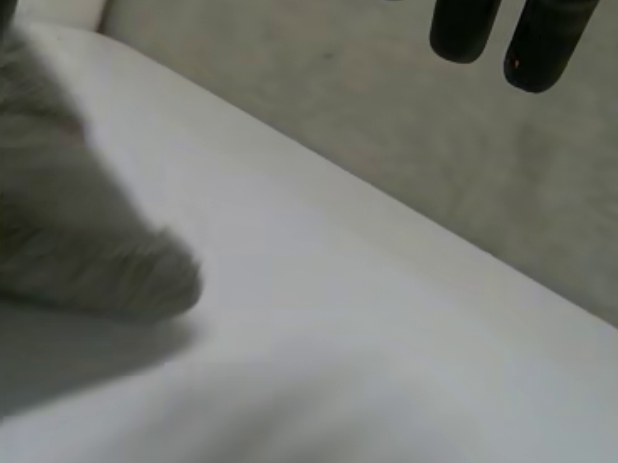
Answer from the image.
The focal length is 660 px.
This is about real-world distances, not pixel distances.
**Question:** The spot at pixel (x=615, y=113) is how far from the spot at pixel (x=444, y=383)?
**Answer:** They're about 32.4cm apart.

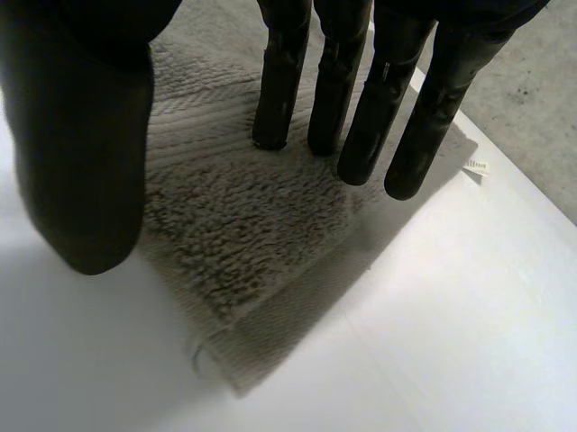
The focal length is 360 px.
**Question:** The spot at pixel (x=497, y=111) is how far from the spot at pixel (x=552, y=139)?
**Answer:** They're about 8.7cm apart.

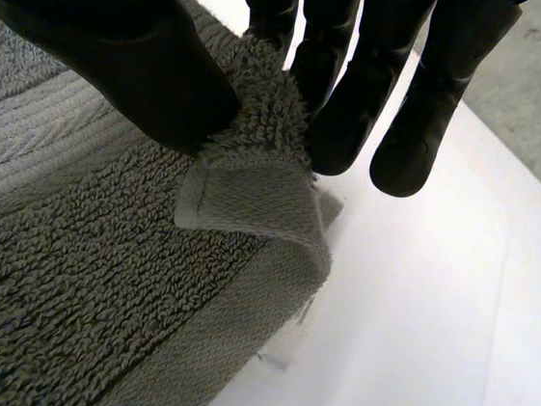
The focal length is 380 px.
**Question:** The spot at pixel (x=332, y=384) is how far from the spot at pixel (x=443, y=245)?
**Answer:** They're about 15.2cm apart.

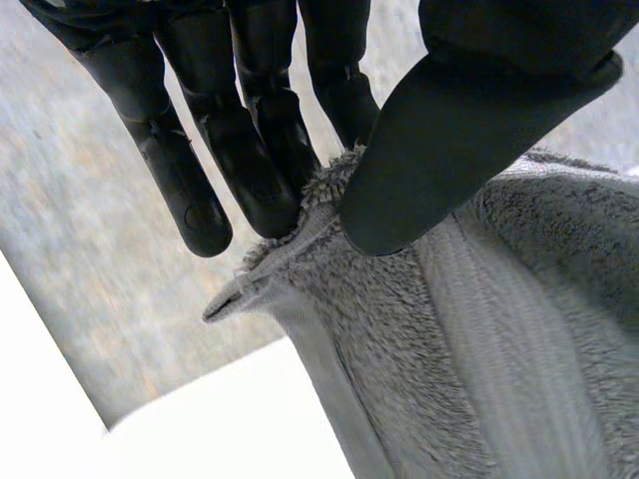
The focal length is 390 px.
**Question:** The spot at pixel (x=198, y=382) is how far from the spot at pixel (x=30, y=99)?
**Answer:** They're about 52.2cm apart.

